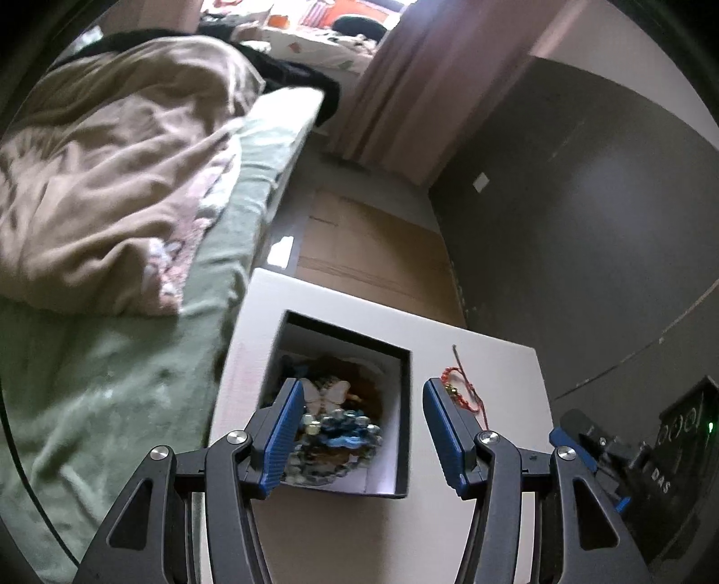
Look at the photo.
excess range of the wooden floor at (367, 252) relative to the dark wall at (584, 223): 0.438 meters
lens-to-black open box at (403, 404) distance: 0.193 meters
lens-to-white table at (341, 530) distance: 0.165 meters
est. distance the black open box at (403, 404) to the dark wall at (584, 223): 0.843 meters
